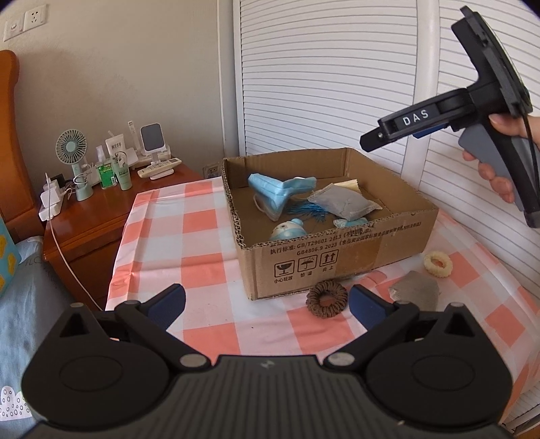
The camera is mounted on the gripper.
<question>I need to know which is nearer the camera, the fan at (73, 149) or the grey pouch at (344, 203).</question>
<answer>The grey pouch.</answer>
<question>Is the brown scrunchie at (326, 299) nearer to the point the photo was taken from than the spot at (197, 246)? (Y/N)</question>
<answer>Y.</answer>
<question>I'm trying to tell which is farther from the camera, the blue tassel at (311, 211) or the wooden nightstand at (101, 209).</question>
<answer>The wooden nightstand.</answer>
<question>Would the cardboard box at (338, 260) be more than 19 inches from the camera in this shot? (Y/N)</question>
<answer>N.</answer>
<question>What's the range from the camera to the cream scrunchie at (438, 265)?</question>
<answer>11.1 inches.</answer>
<question>What is the distance between the camera and the blue face mask at (273, 192)?</question>
<answer>12.9 inches.</answer>
<question>Tell me how far into the scene the round blue-white toy at (289, 230) sits, measured from the camera.</question>
<answer>10.5 inches.</answer>
<question>Seen from the camera, which is farther off, the spot at (354, 102) or the spot at (280, 50)?</question>
<answer>The spot at (280, 50).</answer>
